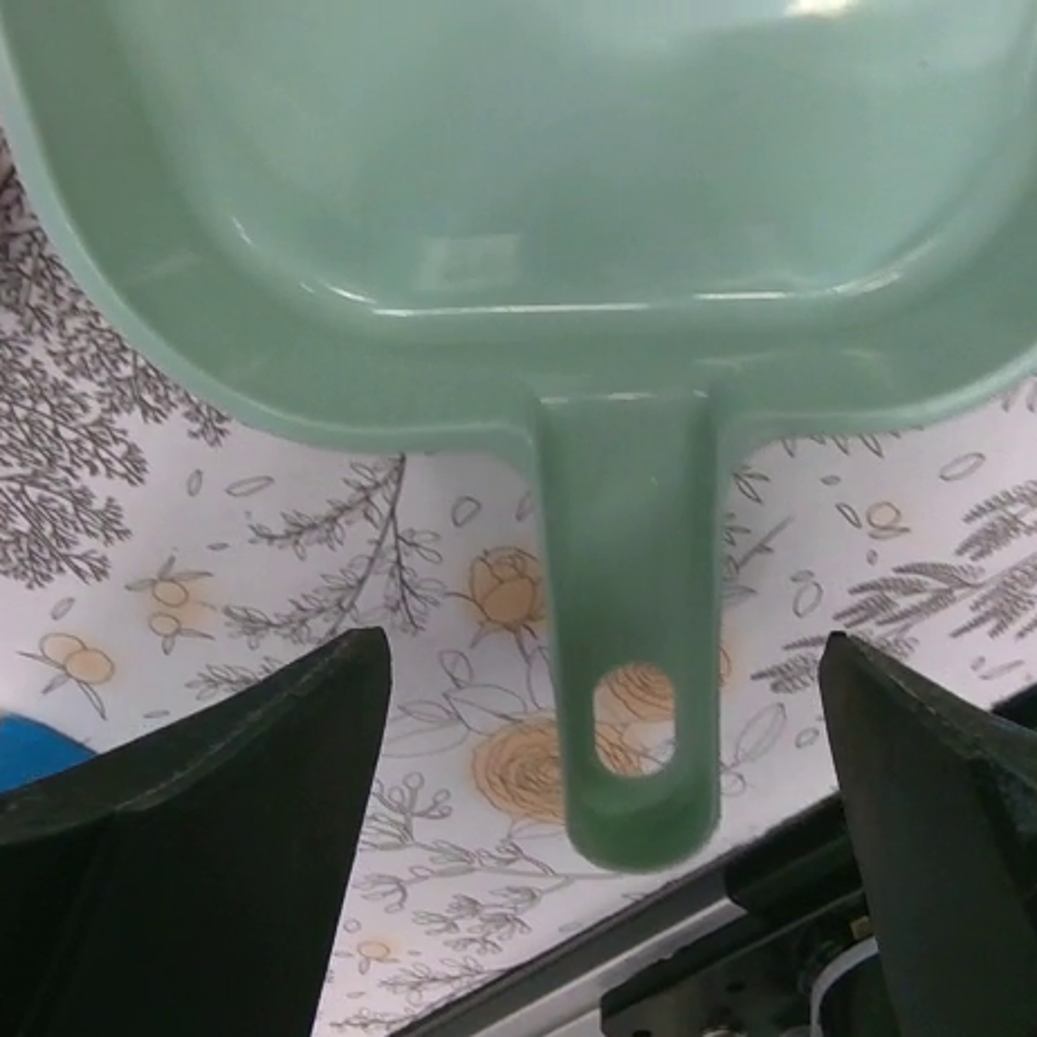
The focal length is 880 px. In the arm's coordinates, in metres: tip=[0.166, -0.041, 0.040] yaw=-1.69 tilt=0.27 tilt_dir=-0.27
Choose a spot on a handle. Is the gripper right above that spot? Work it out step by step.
Handle: pixel (627, 472)
Going straight down, the gripper lands at: (605, 653)
Gap right in the image ≈ 0.003 m
Gap up in the image ≈ 0.038 m
Image right, in the arm's axes = (cos(yaw), sin(yaw)) = (cos(-1.69), sin(-1.69)) = (-0.119, -0.993)
Image up, in the arm's axes = (-sin(yaw), cos(yaw)) = (0.993, -0.119)
Move = gap right × image right + gap up × image up = 0.003 × (-0.119, -0.993) + 0.038 × (0.993, -0.119) = (0.037, -0.008) m
New position = tip + move = (0.166, -0.041) + (0.037, -0.008) = (0.203, -0.049) m
Length of the move = √(0.037² + (-0.008)²) = 0.038 m
Lined up (within 0.02 m)? 0.038 ≥ 0.02, so no
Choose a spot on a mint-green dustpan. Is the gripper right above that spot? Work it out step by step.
Mint-green dustpan: pixel (613, 245)
Going straight down, the gripper lands at: (605, 653)
Gap right in the image ≈ 0.002 m
Gap up in the image ≈ 0.061 m
Image right, in the arm's axes = (cos(yaw), sin(yaw)) = (cos(-1.69), sin(-1.69)) = (-0.119, -0.993)
Image up, in the arm's axes = (-sin(yaw), cos(yaw)) = (0.993, -0.119)
Move = gap right × image right + gap up × image up = 0.002 × (-0.119, -0.993) + 0.061 × (0.993, -0.119) = (0.060, -0.009) m
New position = tip + move = (0.166, -0.041) + (0.060, -0.009) = (0.226, -0.050) m
Length of the move = √(0.060² + (-0.009)²) = 0.061 m
Lined up (within 0.02 m)? 0.061 ≥ 0.02, so no
